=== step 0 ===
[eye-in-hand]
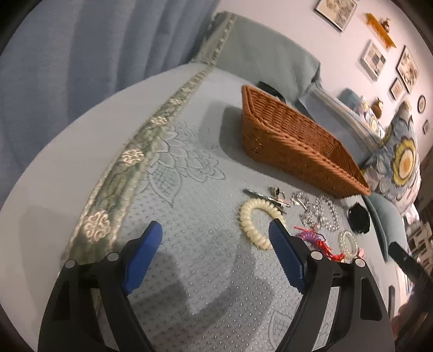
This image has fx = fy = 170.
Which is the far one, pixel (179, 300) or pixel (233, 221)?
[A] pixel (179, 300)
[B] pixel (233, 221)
B

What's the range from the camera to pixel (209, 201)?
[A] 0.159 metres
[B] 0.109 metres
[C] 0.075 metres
A

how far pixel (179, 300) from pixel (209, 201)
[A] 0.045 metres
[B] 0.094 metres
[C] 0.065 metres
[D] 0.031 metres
B

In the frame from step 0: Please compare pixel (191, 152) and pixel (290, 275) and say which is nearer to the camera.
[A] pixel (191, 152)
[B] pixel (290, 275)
B

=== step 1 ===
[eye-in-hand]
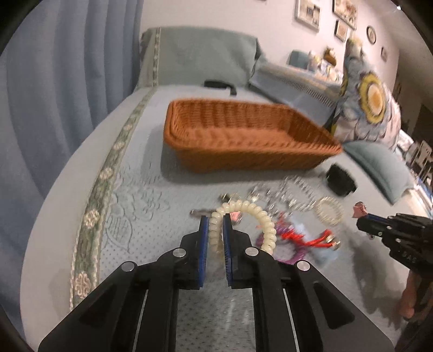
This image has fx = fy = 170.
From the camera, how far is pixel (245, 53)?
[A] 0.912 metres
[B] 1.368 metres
A

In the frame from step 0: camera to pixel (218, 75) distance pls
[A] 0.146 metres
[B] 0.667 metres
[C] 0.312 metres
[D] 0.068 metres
B

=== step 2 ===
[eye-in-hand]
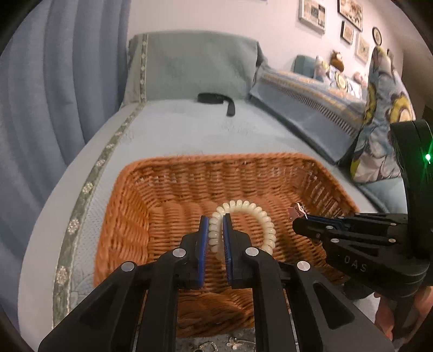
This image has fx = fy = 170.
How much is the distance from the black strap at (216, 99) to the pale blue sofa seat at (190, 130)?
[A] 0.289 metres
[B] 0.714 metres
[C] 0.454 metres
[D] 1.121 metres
C

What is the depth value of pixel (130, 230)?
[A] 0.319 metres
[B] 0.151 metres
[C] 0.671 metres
B

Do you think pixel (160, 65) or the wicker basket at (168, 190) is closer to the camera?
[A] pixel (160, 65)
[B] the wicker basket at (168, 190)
B

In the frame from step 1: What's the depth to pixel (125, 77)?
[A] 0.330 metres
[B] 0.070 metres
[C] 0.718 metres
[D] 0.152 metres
C

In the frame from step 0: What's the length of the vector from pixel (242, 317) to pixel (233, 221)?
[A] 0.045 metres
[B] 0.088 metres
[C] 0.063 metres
B

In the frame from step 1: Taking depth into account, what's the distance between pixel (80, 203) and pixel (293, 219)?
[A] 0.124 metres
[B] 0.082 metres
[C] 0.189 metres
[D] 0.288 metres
D

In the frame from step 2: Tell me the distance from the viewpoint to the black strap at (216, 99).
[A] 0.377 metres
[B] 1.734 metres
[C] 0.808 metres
C

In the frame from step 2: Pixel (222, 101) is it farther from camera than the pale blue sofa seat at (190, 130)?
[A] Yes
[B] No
A

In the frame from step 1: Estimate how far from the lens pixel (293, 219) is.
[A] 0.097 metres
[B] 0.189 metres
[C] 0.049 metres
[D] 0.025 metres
B

